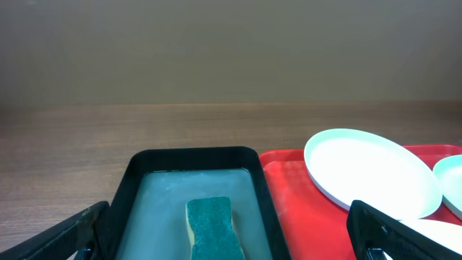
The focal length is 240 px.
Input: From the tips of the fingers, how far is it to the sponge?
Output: 6.4 in.
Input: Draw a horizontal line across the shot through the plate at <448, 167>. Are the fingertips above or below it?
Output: Below.
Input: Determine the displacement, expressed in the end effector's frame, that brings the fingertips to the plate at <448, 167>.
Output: Right 13.5 in, down 5.6 in and forward 9.2 in.
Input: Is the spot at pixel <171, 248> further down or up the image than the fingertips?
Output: Down.
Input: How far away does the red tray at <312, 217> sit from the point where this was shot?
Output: 11.8 in.
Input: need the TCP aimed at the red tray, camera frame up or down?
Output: Down.
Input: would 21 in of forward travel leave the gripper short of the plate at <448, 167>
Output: No.
